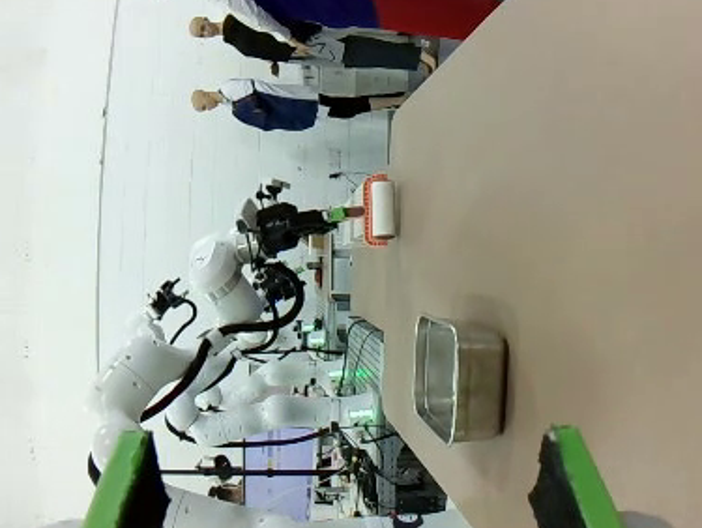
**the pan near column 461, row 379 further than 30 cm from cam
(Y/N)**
Y

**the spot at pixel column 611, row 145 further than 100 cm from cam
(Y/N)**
N

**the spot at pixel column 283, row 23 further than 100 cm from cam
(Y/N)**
Y

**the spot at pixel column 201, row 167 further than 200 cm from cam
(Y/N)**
Y

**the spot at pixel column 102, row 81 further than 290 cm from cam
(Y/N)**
Y

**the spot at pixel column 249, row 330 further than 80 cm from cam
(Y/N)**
Y

